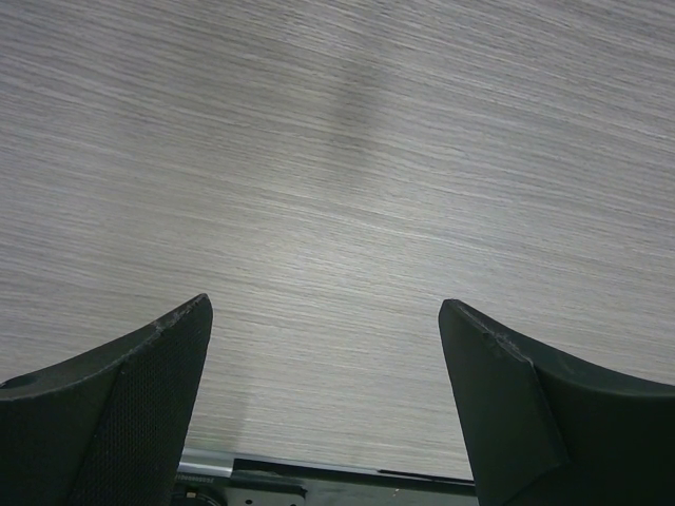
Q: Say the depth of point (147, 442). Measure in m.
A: 0.095
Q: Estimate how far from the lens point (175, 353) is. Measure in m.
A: 0.113
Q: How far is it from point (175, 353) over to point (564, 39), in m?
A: 0.283
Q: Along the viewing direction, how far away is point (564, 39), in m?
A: 0.254
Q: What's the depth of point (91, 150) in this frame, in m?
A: 0.255
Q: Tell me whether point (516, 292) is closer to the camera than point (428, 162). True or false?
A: False.
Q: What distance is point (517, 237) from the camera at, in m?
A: 0.301
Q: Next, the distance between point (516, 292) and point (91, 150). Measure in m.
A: 0.312
